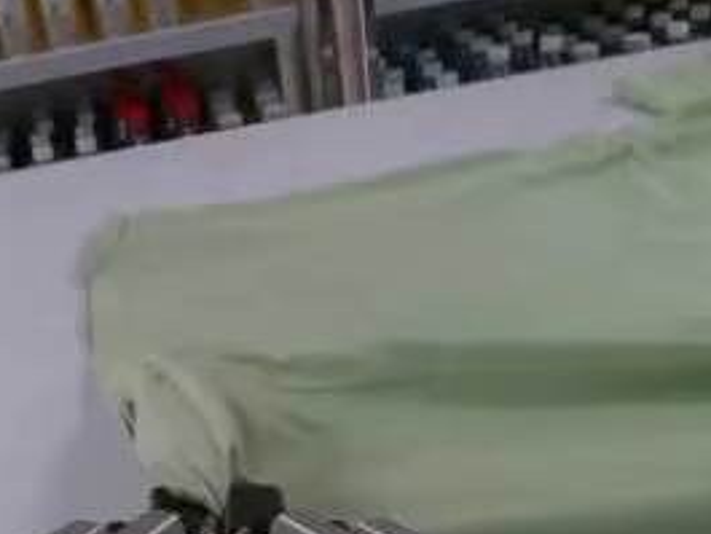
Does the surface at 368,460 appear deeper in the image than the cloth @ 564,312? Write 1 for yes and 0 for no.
0
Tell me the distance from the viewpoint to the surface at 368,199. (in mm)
about 452 mm
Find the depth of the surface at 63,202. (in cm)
about 50.9 cm
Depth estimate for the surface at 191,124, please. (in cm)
about 129.3 cm
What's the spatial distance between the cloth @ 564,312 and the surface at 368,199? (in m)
about 0.136 m
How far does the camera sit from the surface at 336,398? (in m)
about 0.307 m
